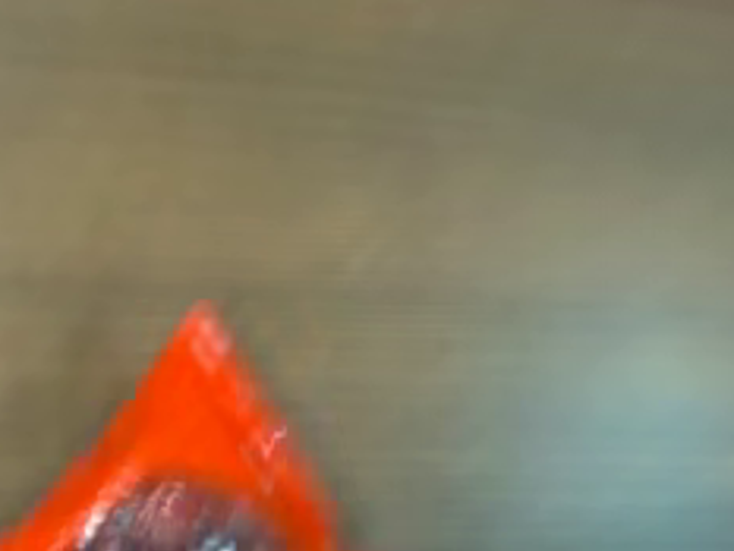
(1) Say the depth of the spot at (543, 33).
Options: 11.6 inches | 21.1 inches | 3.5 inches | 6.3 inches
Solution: 11.6 inches
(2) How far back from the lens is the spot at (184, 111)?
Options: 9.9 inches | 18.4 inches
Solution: 9.9 inches
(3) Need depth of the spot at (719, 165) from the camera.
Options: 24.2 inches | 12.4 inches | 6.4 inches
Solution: 12.4 inches
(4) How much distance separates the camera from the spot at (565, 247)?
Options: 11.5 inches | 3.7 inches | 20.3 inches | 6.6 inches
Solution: 11.5 inches
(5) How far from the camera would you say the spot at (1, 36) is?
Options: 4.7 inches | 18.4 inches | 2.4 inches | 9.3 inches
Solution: 9.3 inches
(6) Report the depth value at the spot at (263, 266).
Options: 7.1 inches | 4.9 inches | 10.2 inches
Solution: 10.2 inches
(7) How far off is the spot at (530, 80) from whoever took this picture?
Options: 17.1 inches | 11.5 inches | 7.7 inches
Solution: 11.5 inches
